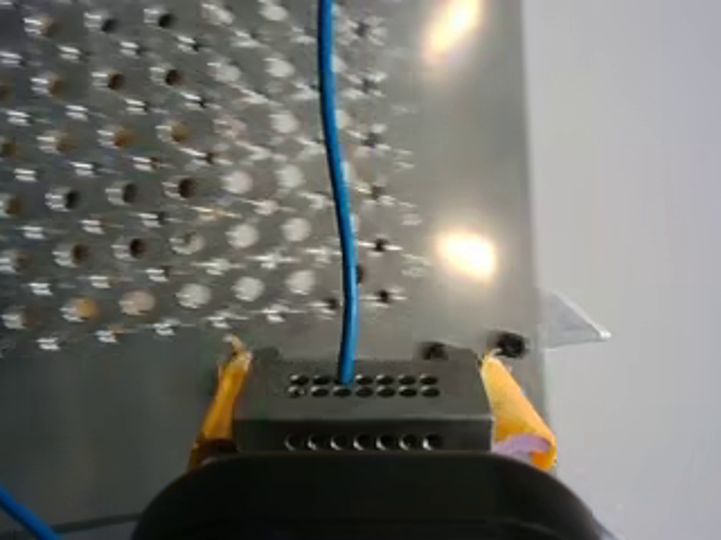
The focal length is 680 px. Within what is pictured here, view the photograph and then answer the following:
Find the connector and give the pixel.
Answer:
(363, 406)

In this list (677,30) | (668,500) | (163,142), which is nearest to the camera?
(163,142)

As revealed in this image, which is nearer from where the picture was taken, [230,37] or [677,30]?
[230,37]

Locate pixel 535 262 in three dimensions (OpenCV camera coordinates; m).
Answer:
(0.068, -0.003, 0.265)

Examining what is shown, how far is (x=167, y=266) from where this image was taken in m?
0.245

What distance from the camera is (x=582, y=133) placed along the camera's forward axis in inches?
11.48

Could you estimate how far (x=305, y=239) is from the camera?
0.252 m

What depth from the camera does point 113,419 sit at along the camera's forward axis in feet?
0.802

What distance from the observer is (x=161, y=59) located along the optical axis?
0.242 meters

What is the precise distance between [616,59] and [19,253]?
0.247 m

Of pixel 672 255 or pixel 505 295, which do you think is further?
pixel 672 255

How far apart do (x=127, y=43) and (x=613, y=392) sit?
248mm

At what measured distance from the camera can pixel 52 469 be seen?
242mm

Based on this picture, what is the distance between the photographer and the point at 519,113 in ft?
0.858

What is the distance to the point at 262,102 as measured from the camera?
0.248 metres

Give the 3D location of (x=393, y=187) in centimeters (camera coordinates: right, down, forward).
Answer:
(1.2, -3.1, 25.6)

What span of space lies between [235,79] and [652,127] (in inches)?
6.98

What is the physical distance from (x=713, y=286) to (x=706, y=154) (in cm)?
5.9

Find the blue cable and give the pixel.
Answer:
(339,203)
